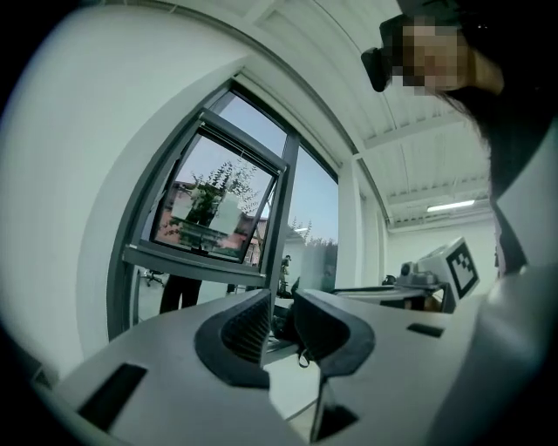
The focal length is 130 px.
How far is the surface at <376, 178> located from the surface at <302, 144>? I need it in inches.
60.6 inches
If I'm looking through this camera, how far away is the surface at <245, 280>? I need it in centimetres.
70.6 centimetres
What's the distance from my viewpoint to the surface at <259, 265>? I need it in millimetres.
780 millimetres
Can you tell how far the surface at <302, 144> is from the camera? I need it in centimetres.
131.9 centimetres
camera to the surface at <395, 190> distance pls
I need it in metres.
2.198 metres
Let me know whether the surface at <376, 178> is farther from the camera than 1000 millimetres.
Yes
